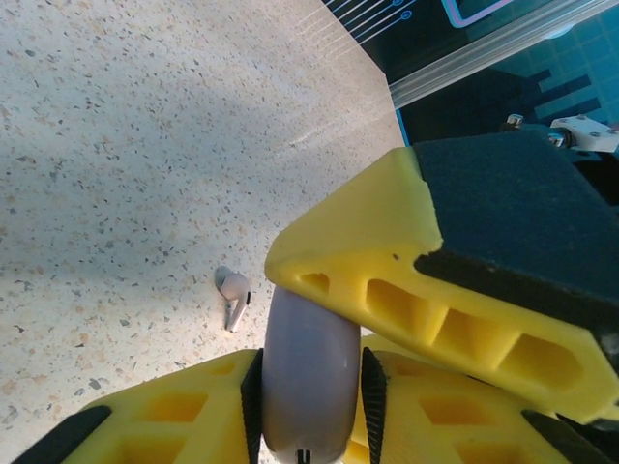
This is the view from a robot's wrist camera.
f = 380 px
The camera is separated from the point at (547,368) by 61 millimeters.
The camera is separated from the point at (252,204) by 263 millimeters.
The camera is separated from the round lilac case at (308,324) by 73 millimeters.
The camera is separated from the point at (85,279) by 154 millimeters.
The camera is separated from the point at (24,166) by 147 millimeters.
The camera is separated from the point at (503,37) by 661 millimeters.
